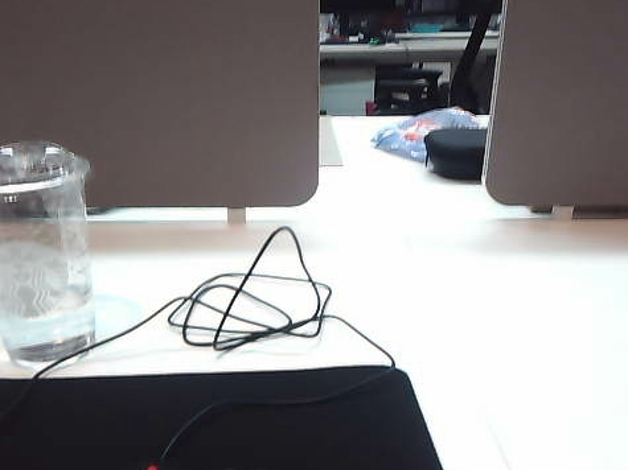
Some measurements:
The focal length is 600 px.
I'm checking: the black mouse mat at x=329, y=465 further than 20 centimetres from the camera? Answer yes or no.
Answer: yes
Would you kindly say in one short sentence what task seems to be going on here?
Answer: No clear task is under way; the photo just shows a desk with a few items resting on it.
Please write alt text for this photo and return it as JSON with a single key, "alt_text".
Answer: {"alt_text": "A clear glass and a loosely coiled black cable on a white desk with a black mat in front and divider panels behind."}
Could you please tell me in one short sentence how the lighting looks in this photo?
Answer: The lighting is bright, with parts of the white desk looking washed out.
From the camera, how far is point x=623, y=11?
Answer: 66.0 centimetres
